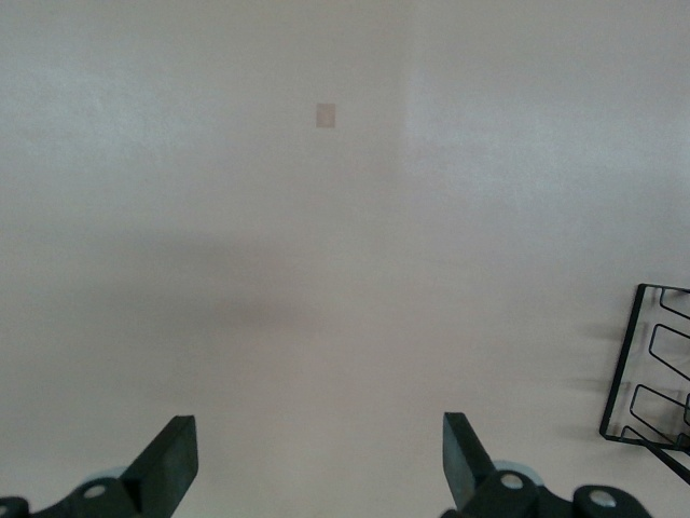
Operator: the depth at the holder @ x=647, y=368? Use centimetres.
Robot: 57.3 cm
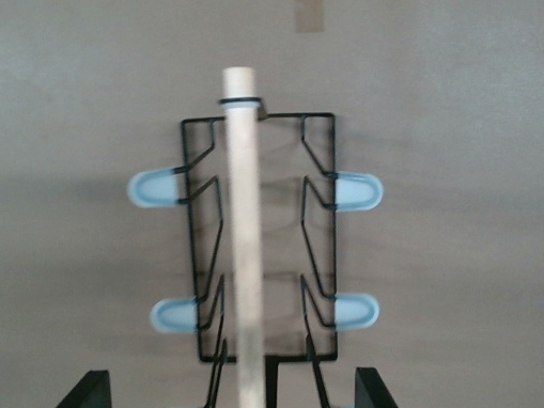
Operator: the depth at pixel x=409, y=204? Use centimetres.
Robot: 36.8 cm
